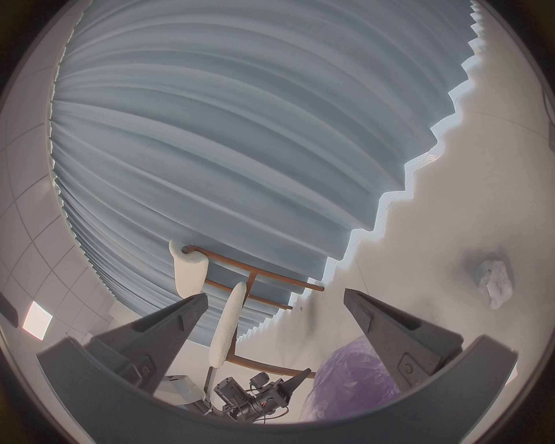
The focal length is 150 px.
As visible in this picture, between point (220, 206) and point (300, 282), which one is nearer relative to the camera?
point (220, 206)

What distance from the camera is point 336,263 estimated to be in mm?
763

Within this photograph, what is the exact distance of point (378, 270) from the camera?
491 millimetres

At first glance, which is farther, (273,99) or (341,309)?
(341,309)

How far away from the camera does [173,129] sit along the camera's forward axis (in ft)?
1.28

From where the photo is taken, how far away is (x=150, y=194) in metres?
0.60

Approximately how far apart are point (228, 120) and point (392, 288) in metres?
0.79

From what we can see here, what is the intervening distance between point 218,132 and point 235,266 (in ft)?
1.81

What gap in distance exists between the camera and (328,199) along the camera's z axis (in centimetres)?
50.4

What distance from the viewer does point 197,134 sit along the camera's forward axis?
413 mm

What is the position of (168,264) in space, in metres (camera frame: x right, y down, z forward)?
(-0.739, 0.289, 0.868)

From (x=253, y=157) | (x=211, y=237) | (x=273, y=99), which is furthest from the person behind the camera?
(x=211, y=237)

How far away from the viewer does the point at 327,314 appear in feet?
2.07

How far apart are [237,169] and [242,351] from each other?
76.11 inches

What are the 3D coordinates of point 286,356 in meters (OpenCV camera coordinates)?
(0.055, 0.807, 0.718)

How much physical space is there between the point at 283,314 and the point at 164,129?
1.28 m

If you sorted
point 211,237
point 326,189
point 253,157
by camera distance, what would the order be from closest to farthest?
point 253,157, point 326,189, point 211,237

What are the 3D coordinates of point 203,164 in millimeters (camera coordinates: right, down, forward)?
(-292, -231, 540)

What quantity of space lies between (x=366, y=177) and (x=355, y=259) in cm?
36.6

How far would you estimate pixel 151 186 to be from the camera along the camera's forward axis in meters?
0.60

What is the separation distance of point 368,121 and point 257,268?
0.75 metres

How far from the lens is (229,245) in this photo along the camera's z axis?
2.227ft

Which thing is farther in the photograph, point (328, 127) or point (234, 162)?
point (234, 162)
